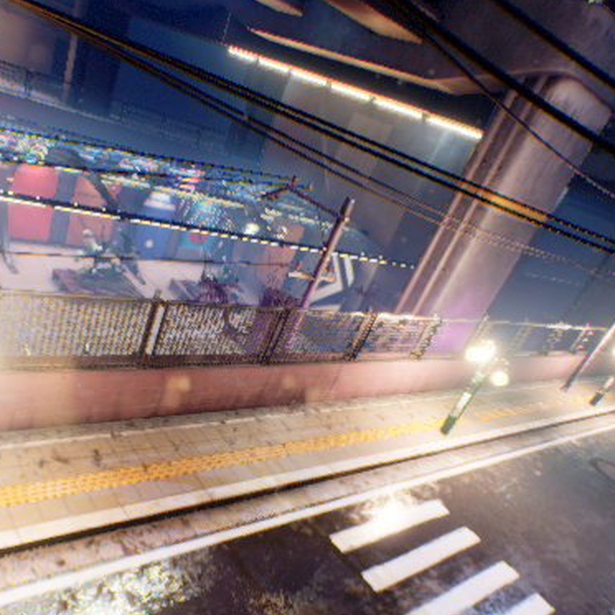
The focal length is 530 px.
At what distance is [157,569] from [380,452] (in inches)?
226

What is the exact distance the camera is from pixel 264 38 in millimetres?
22686

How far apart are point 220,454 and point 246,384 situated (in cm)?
164

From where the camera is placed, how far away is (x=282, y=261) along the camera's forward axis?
110 feet

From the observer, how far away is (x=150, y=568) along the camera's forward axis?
239 inches

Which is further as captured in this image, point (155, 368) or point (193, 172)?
point (193, 172)

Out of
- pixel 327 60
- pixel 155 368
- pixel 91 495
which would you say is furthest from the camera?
pixel 327 60

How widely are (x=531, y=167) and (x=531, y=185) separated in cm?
64

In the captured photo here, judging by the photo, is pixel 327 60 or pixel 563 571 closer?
pixel 563 571

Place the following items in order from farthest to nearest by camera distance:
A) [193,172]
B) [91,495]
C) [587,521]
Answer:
[193,172], [587,521], [91,495]

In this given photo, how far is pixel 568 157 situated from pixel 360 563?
13071 mm

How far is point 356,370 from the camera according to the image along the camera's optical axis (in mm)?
11936

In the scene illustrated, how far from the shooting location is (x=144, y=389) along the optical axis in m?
8.16

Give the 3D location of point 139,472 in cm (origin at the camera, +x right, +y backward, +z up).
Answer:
(-249, -727, -245)

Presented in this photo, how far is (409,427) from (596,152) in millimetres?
19741

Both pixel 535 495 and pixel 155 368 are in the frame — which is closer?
pixel 155 368

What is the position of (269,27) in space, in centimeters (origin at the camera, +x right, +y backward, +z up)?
(-160, -2109, 998)

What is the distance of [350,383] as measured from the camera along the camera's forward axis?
12043mm

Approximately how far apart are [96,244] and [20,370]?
20574 mm

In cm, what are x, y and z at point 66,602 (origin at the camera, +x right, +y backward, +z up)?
(-269, -517, -329)

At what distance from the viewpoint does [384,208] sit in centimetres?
2969

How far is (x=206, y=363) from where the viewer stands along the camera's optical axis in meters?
8.75

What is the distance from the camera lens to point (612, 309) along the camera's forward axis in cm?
2635
